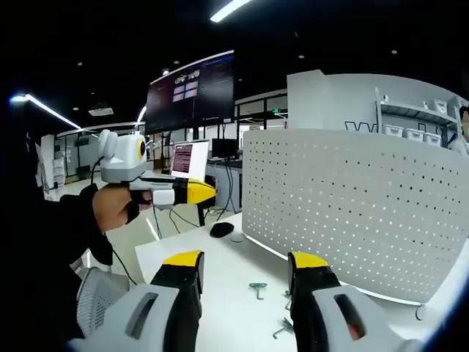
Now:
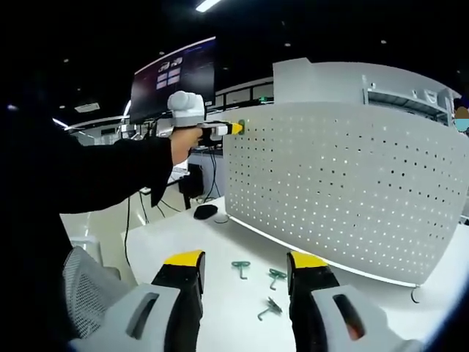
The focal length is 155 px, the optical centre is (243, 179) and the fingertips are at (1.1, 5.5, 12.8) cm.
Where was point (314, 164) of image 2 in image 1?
[325, 189]
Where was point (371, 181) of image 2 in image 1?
[377, 208]
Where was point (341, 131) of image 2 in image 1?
[349, 157]
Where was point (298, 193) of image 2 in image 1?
[308, 216]
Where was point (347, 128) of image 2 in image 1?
[354, 155]
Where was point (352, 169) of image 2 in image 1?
[360, 195]
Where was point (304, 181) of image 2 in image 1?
[314, 205]
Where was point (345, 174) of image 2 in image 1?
[353, 200]
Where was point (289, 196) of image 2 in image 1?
[300, 219]
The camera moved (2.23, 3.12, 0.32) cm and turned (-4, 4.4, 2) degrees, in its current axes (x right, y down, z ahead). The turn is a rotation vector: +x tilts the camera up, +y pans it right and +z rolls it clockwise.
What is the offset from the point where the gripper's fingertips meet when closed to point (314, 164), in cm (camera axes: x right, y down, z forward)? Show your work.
Match in image 1: (325, 189)
Lens distortion: too large to triangulate
Depth by eye ≈ 30.4 cm
Right of the camera ≈ 15.0 cm
Down from the camera ≈ -3.2 cm
Offset = (right, down, depth) − fingertips = (15.0, -3.2, 30.4) − (1.1, 5.5, 12.8) = (13.9, -8.7, 17.6) cm
Is that point where the fingertips would close? no
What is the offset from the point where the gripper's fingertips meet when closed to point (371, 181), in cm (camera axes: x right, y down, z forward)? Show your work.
Match in image 1: (377, 208)
Lens distortion: too large to triangulate
Depth by eye ≈ 22.3 cm
Right of the camera ≈ 24.3 cm
Down from the camera ≈ 0.3 cm
Offset = (right, down, depth) − fingertips = (24.3, 0.3, 22.3) − (1.1, 5.5, 12.8) = (23.2, -5.2, 9.5) cm
Is that point where the fingertips would close? no
